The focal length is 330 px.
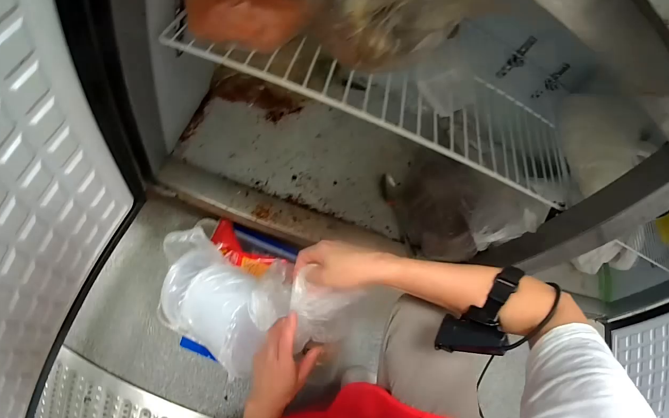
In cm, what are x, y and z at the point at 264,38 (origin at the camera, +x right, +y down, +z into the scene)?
(-8.0, -19.0, 32.5)

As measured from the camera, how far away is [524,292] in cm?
28.6

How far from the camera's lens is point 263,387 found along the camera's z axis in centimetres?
40.3

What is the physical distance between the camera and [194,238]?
0.558 meters

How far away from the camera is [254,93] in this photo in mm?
655

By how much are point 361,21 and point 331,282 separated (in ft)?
1.014

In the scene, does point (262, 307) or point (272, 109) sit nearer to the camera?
point (262, 307)

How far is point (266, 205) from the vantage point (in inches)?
22.79

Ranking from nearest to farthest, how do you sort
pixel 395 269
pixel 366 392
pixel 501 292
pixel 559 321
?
pixel 559 321
pixel 501 292
pixel 395 269
pixel 366 392

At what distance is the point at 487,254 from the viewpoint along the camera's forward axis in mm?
587

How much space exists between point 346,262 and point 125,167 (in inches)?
13.81

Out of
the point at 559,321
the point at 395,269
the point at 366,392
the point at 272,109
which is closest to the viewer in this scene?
the point at 559,321

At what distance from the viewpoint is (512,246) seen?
537mm

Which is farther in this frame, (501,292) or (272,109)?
(272,109)

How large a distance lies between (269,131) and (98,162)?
37.4 centimetres

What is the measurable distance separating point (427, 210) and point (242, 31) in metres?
0.461

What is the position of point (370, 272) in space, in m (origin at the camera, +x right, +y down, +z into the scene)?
(0.041, 0.073, 0.367)

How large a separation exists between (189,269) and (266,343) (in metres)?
0.186

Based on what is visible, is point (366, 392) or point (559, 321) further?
point (366, 392)

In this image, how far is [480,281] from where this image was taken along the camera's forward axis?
0.312 meters

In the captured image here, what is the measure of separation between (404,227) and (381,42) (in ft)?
1.303

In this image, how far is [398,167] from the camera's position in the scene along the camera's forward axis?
719 mm

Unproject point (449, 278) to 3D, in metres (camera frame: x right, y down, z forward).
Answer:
(0.123, 0.077, 0.332)
